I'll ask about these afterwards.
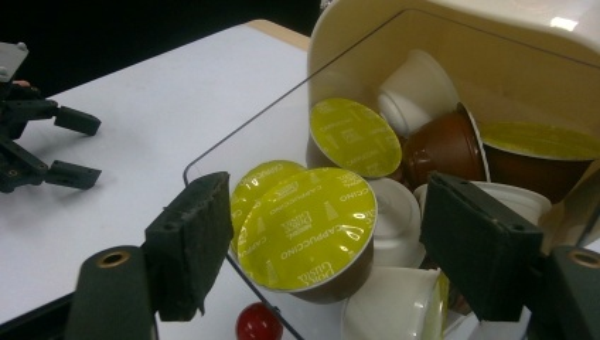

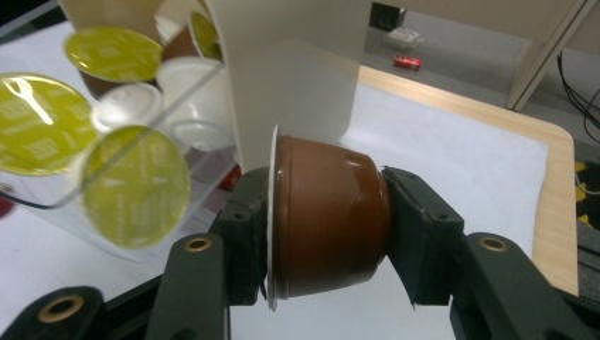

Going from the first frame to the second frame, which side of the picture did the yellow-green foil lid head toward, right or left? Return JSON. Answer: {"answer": "left"}
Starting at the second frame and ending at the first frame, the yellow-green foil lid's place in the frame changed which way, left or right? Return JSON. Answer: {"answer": "right"}
